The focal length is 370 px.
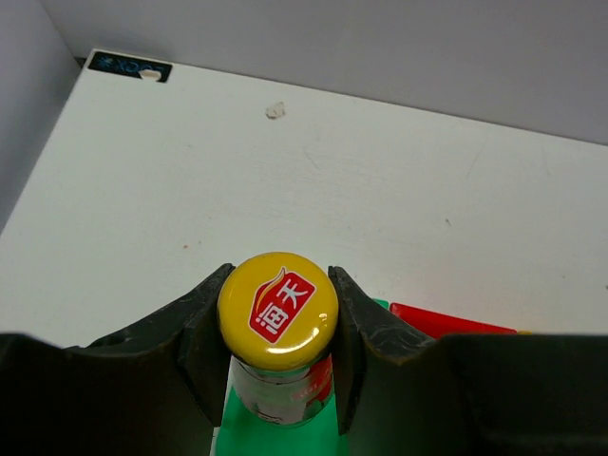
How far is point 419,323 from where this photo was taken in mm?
332

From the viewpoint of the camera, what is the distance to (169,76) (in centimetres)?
51.1

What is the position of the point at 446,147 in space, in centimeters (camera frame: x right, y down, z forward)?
(20.2, -11.4, 50.3)

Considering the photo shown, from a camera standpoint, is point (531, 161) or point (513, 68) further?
point (531, 161)

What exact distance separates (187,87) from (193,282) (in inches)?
10.73

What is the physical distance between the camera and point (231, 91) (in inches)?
20.04

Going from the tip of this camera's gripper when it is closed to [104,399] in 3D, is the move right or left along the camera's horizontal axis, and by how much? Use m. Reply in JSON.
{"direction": "left", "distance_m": 0.021}

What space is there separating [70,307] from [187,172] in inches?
7.72

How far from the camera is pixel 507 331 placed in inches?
13.27

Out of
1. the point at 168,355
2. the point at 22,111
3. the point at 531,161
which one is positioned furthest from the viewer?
the point at 531,161

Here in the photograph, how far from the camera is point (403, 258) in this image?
437 millimetres

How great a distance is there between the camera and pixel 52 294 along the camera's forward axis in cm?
38.9

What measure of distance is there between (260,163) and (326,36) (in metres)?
0.172

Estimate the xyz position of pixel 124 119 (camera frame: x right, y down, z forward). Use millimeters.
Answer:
(-222, -145, 479)

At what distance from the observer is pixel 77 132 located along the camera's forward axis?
1.530 ft

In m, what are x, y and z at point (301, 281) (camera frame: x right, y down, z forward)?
(0.001, 0.014, 0.103)

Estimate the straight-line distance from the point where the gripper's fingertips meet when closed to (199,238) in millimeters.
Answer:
296

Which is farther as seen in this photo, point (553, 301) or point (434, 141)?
point (434, 141)

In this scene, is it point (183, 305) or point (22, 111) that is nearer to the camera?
point (183, 305)

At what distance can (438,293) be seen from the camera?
1.396ft

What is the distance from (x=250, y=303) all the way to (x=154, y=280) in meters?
0.337

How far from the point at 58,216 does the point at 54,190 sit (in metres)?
0.035

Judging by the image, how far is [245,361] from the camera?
0.317 feet

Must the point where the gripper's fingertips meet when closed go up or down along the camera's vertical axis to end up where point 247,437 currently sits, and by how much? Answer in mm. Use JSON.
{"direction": "down", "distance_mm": 178}

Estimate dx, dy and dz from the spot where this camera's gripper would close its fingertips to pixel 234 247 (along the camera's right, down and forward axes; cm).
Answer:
(-6.6, 0.1, 27.6)

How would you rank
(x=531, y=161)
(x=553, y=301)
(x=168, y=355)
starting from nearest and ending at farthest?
1. (x=168, y=355)
2. (x=553, y=301)
3. (x=531, y=161)

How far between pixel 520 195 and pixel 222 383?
19.59 inches
